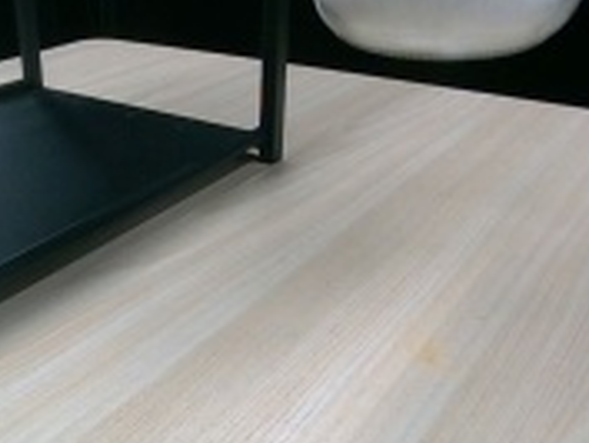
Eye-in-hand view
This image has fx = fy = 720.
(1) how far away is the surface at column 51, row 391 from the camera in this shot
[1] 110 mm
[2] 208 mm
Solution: [2] 208 mm
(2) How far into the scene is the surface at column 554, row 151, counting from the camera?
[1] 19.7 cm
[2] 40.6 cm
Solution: [2] 40.6 cm
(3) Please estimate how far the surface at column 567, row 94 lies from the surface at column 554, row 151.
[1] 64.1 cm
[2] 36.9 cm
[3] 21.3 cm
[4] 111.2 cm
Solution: [1] 64.1 cm
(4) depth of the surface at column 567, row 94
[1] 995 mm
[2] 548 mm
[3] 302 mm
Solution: [1] 995 mm
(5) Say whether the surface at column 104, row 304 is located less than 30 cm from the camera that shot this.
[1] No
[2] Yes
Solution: [2] Yes
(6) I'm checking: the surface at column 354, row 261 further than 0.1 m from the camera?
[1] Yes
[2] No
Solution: [1] Yes
